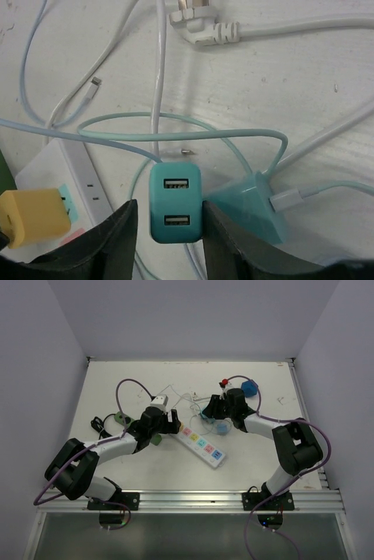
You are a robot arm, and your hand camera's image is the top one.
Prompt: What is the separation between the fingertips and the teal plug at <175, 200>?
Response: 17 millimetres.

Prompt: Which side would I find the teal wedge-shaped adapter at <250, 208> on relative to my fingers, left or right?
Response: Right.

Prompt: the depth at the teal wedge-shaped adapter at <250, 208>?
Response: 154 millimetres.

